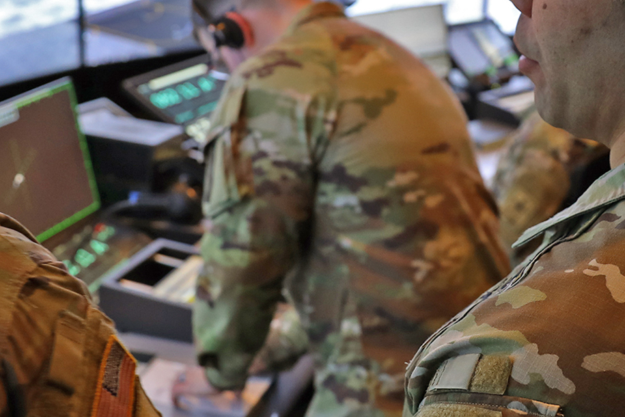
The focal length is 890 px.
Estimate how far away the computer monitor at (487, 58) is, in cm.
388.7
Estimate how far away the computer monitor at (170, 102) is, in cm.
292.8
